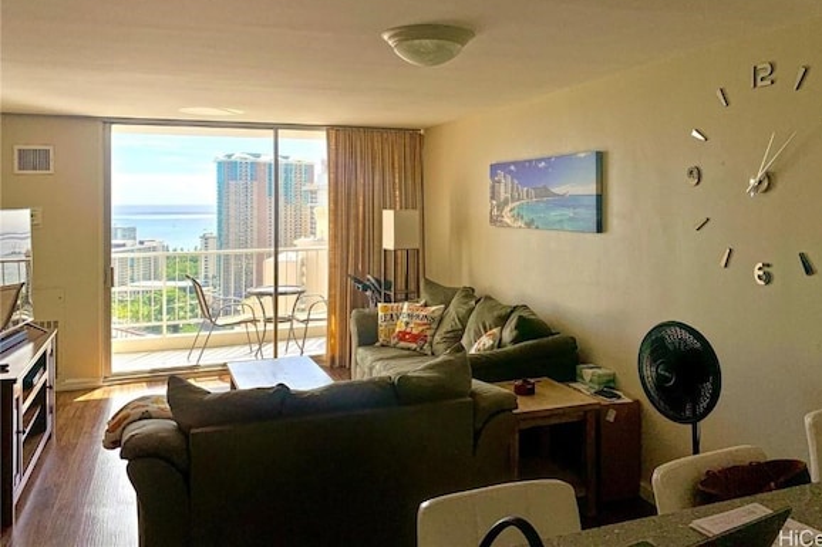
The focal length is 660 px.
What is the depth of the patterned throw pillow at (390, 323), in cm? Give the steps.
Edge pixels: (390, 302), (390, 345)
Physical span ≈ 34.2 cm
Span in the image = 345 - 302 = 43 px
Depth = focal length * physical span / span in the image = 660 * 34.2 / 43 = 524.9 cm
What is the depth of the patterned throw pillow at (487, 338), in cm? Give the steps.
Edge pixels: (468, 350), (500, 340)
Physical span ≈ 21.6 cm
Span in the image = sqrt((500 - 468)^2 + (350 - 340)^2) = 34 px
Depth = focal length * physical span / span in the image = 660 * 21.6 / 34 = 419.3 cm
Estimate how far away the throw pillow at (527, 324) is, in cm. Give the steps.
Edge pixels: (500, 345), (555, 332)
Physical span ≈ 34.7 cm
Span in the image = sqrt((555 - 500)^2 + (345 - 332)^2) = 57 px
Depth = focal length * physical span / span in the image = 660 * 34.7 / 57 = 401.8 cm
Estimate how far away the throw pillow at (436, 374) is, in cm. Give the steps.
Edge pixels: (396, 393), (471, 369)
Physical span ≈ 33.7 cm
Span in the image = sqrt((471 - 396)^2 + (393 - 369)^2) = 79 px
Depth = focal length * physical span / span in the image = 660 * 33.7 / 79 = 281.5 cm
